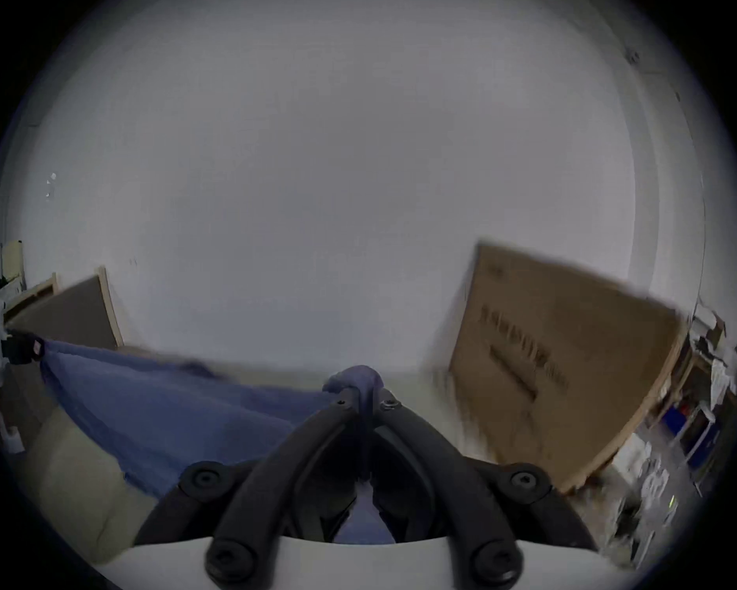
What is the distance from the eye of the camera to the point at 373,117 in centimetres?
48.6

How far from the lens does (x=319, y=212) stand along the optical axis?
1.842ft

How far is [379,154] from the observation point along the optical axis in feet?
1.717

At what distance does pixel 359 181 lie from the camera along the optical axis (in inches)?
21.44

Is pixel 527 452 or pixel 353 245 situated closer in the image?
pixel 527 452

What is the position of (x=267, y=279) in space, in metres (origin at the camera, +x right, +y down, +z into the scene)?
(-0.295, -0.045, 0.608)

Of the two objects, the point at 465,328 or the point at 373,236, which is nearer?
the point at 373,236

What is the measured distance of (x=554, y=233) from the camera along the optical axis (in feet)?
2.091

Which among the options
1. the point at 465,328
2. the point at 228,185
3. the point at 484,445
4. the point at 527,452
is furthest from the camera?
the point at 465,328

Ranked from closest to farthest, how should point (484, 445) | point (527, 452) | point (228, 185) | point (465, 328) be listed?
point (527, 452), point (484, 445), point (228, 185), point (465, 328)

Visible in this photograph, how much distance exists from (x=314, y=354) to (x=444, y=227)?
0.571 meters

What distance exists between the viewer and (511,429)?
0.387 m

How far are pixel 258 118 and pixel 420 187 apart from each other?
1.675 ft

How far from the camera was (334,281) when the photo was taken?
631 mm

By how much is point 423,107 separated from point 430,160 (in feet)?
0.575

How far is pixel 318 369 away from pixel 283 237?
0.450 metres

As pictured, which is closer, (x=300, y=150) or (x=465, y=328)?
(x=300, y=150)

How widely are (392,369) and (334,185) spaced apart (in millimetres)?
620

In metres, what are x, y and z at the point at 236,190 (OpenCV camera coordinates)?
(-0.372, -0.296, 0.511)

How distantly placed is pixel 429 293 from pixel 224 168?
2.373ft

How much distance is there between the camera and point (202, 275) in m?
0.578

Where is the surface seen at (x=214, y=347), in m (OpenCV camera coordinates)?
(-0.556, 0.191, 0.667)

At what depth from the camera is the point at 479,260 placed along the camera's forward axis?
2.023 feet
